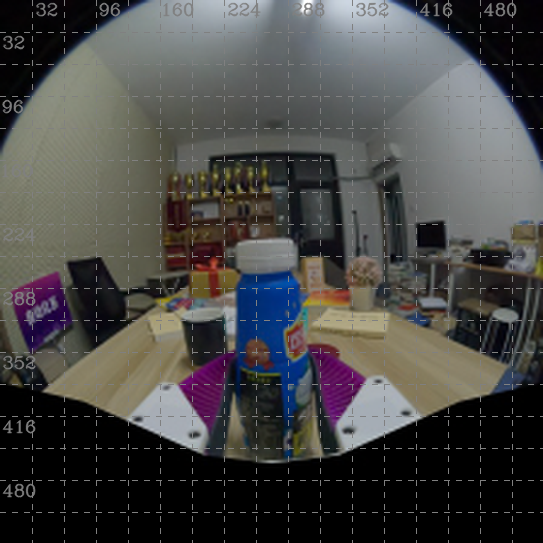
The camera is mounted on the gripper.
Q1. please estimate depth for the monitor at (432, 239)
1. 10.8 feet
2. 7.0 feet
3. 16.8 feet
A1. 2. 7.0 feet

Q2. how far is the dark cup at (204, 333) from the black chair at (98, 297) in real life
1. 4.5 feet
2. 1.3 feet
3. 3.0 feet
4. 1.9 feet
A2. 1. 4.5 feet

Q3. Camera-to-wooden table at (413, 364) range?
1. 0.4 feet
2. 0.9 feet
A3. 2. 0.9 feet

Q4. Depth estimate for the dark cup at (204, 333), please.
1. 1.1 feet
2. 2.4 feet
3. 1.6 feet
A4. 1. 1.1 feet

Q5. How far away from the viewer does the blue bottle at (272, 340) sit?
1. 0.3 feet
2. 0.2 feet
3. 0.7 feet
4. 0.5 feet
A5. 1. 0.3 feet

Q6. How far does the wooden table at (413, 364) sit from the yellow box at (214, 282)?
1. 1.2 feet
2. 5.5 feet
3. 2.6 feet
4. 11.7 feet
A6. 3. 2.6 feet

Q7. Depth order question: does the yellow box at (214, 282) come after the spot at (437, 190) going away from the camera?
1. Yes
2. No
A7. 2. No

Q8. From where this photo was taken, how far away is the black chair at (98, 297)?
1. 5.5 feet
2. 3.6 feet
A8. 2. 3.6 feet

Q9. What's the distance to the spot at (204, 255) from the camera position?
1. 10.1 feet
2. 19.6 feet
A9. 1. 10.1 feet

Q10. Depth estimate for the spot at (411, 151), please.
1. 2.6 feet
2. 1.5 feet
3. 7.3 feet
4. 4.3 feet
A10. 3. 7.3 feet

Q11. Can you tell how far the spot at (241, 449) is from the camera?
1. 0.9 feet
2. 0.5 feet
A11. 2. 0.5 feet

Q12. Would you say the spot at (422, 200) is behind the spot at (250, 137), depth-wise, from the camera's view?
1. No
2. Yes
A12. 1. No

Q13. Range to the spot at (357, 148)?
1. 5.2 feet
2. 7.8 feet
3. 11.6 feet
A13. 3. 11.6 feet

